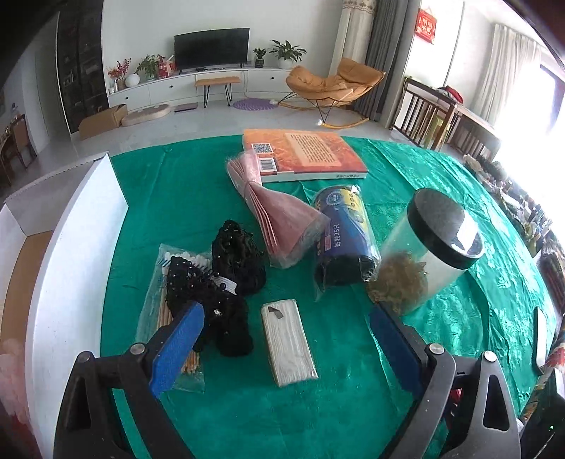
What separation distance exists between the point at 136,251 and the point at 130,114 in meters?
2.72

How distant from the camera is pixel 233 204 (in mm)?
298

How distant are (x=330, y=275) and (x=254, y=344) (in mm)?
101

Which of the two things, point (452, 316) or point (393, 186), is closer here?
point (452, 316)

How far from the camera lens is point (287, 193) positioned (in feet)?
1.05

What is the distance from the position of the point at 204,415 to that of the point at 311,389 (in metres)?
0.10

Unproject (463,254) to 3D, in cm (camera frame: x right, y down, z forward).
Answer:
(13.8, 0.8, 12.6)

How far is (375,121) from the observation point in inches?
85.24

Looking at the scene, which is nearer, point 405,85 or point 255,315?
point 255,315

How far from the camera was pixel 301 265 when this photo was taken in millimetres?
250

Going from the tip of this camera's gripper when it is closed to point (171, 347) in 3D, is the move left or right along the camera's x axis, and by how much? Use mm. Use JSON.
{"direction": "left", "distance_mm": 46}

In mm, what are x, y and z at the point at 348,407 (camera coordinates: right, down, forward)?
(59, 154, 157)

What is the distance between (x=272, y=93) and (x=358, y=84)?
108.7 cm

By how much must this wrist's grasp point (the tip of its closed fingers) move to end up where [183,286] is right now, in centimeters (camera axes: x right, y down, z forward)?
(-8.2, 0.0, 3.1)

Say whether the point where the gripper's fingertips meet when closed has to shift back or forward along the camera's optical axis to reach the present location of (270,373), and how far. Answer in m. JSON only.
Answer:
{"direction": "forward", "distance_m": 0.044}

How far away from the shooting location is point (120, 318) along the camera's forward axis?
0.18 meters

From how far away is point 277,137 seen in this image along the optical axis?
380mm

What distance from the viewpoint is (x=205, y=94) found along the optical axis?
1940 millimetres

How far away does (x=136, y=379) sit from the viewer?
4.9 cm

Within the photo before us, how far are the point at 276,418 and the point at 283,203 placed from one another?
22.5 centimetres

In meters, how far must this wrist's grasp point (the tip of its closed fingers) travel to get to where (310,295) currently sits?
0.10

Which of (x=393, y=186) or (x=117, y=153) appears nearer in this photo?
(x=393, y=186)

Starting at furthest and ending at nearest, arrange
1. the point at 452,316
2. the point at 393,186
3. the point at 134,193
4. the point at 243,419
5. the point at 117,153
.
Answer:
the point at 117,153 > the point at 393,186 > the point at 134,193 > the point at 452,316 > the point at 243,419

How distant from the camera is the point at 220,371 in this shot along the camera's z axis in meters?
0.17

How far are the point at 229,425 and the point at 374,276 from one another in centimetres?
20.2

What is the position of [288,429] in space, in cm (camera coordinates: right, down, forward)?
(0.3, 16.4, 14.1)

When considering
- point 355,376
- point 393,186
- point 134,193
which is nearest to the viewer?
point 355,376
